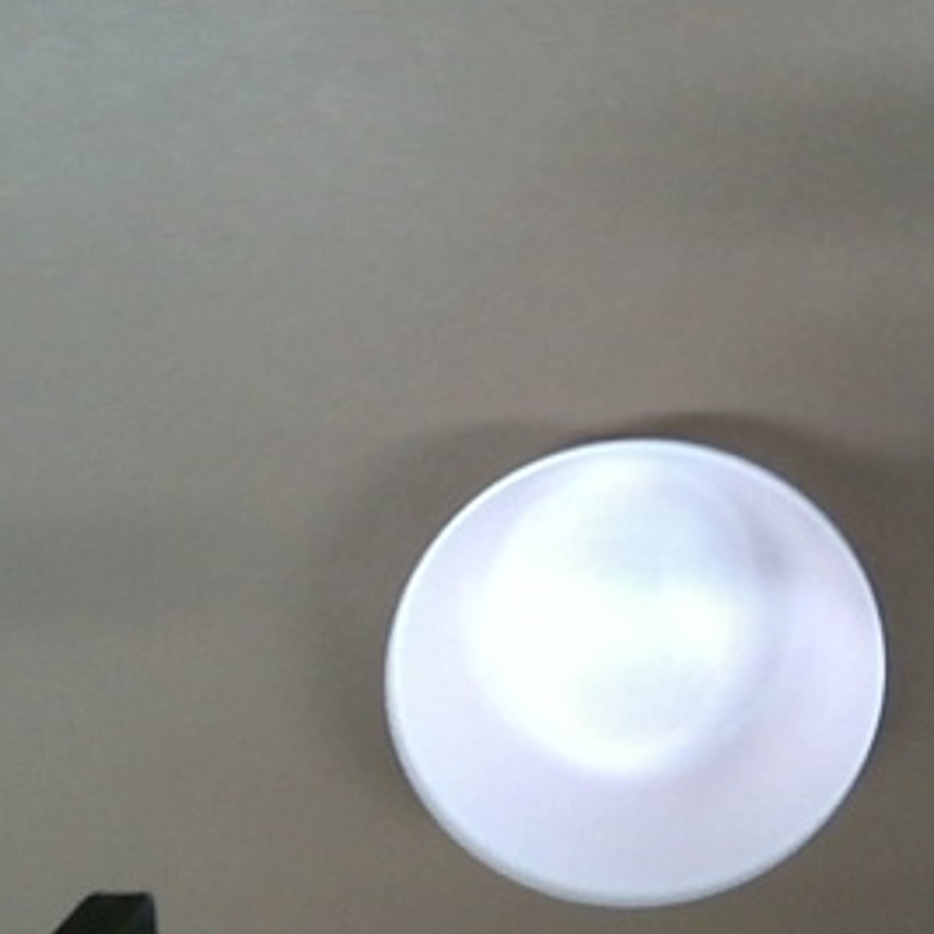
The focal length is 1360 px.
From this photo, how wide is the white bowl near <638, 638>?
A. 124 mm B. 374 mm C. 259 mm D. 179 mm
A.
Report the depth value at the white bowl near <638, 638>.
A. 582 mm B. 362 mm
B.
